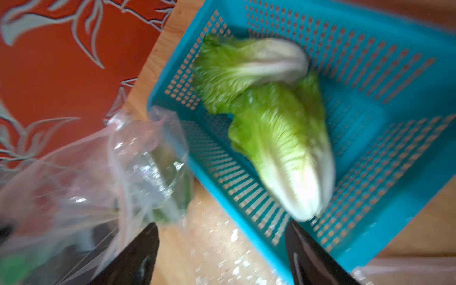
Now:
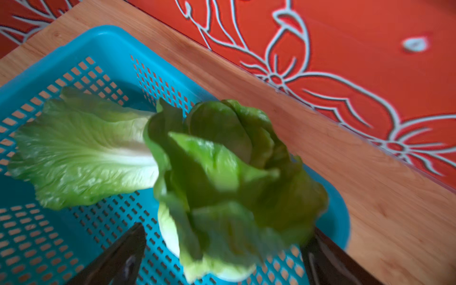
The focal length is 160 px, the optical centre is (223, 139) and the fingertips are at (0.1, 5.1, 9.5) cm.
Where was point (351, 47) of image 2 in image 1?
out of view
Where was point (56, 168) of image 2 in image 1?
[213, 84]
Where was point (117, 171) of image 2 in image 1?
[248, 82]
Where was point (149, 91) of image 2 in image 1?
[255, 26]
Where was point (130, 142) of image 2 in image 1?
[255, 59]
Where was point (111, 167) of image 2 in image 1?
[244, 79]
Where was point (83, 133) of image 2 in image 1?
[224, 59]
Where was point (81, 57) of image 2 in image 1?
[212, 10]
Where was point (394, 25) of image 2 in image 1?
out of view
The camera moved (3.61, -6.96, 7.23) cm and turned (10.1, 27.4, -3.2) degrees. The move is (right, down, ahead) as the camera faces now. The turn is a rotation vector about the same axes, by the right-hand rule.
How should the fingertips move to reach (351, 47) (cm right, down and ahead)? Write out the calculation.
Match in image 1: out of view, so can't triangulate
Estimated depth ≈ 20.9 cm
Right of the camera ≈ 16.9 cm
Down from the camera ≈ -11.2 cm
From the fingertips = (right, down, depth) - fingertips = (16.9, -11.2, 20.9) - (0.1, 5.1, 9.5) = (16.8, -16.3, 11.4) cm
Between the fingers? no
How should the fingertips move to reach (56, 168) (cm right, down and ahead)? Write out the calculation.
Match in image 1: (213, 84)
Lens distortion: small
With the camera's turn undone = (213, 84) rotated by (-10.1, -27.4, 3.2) degrees = (132, 106)
Shift in x = 132 - 56 = 76 px
Pixels from centre = 132 - 223 = -91 px
Depth = (focal length * move right - pixels from centre * move ahead) / shift = (160 * 3.61 - (-91) * 7.23) / 76 = (577.6 - (-657.93)) / 76 = 1235.53 / 76 = 16.3 cm
Right of the camera ≈ -17.1 cm
Down from the camera ≈ 2.8 cm
From the fingertips = (right, down, depth) - fingertips = (-17.1, 2.8, 16.3) - (0.1, 5.1, 9.5) = (-17.2, -2.3, 6.8) cm
Between the fingers? no
